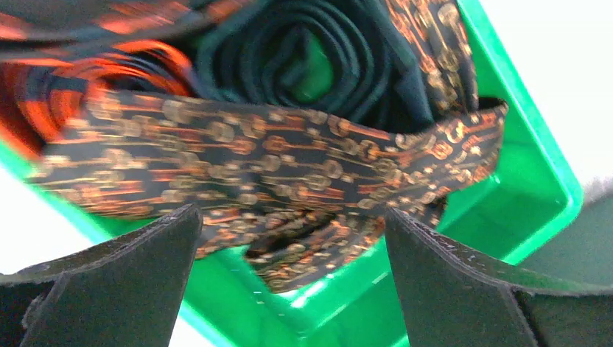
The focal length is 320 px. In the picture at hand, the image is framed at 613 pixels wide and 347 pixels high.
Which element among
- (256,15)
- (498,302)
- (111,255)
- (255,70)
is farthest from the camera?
(255,70)

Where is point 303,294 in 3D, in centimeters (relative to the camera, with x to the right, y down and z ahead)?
(-0.3, 10.1, 26.3)

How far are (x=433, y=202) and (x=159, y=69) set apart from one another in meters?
0.183

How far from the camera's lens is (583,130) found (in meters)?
0.267

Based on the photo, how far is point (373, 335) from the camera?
0.756 ft

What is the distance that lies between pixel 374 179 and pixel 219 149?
8.5 centimetres

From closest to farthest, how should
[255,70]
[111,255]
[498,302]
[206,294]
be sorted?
[498,302], [111,255], [255,70], [206,294]

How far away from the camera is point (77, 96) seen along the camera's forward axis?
168mm

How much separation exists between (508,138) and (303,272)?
0.169 meters

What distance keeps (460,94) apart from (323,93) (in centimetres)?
8.0

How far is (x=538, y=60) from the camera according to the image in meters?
0.246

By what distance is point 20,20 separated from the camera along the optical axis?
0.146 meters

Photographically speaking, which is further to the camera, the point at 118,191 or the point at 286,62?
the point at 286,62

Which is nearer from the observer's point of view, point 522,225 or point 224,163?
point 224,163

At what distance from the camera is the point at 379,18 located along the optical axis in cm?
16.4

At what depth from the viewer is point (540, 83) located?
9.90 inches

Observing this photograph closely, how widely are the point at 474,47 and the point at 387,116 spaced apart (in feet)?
0.197

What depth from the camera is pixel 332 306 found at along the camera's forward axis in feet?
0.883

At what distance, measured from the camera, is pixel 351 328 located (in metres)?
0.247

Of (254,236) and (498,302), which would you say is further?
(254,236)

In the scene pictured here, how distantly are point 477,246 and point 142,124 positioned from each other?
229mm

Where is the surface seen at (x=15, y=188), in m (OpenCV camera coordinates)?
(-0.200, 0.011, 0.215)

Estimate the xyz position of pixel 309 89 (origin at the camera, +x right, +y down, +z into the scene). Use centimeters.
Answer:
(0.2, -5.3, 20.3)
